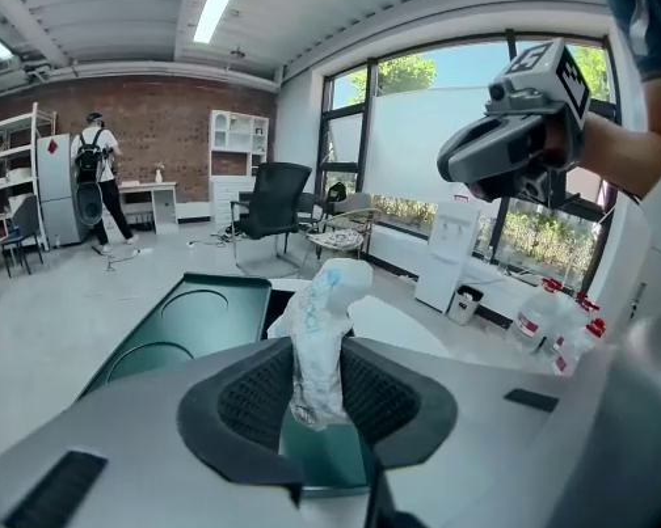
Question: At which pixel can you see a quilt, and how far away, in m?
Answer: quilt not found

Question: Point to a black chair.
Answer: column 274, row 205

